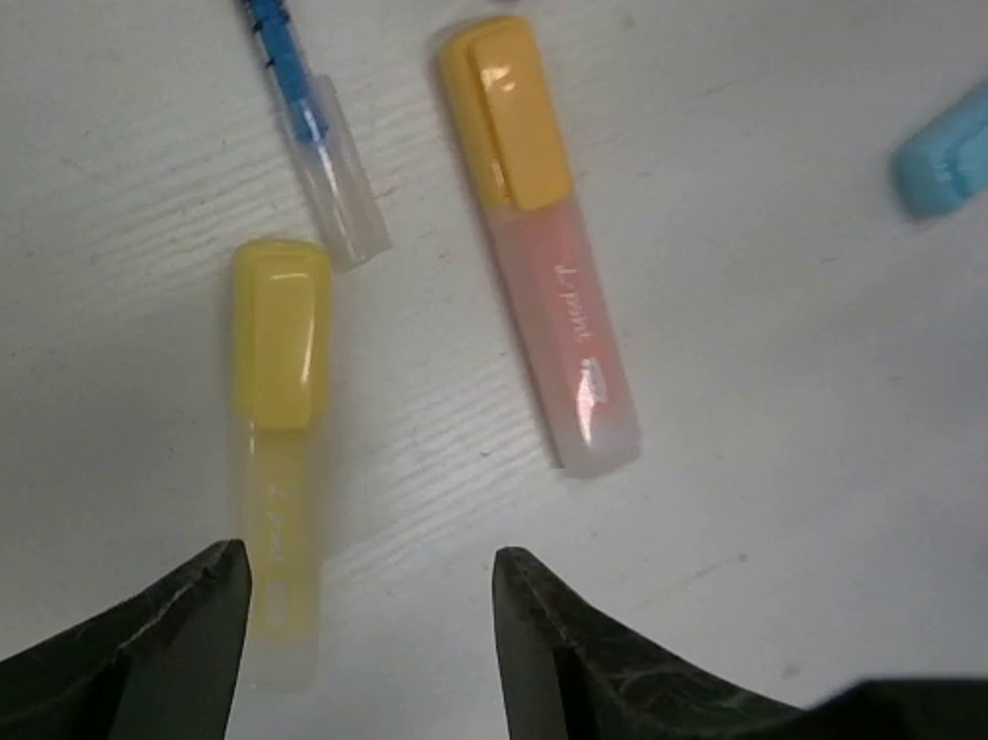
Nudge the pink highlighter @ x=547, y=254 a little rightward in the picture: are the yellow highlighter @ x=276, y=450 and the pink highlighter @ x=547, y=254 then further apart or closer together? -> Further apart.
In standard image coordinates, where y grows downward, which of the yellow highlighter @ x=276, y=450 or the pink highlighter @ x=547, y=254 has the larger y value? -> The yellow highlighter.
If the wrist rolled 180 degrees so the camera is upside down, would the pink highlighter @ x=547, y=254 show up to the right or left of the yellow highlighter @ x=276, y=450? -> Left.
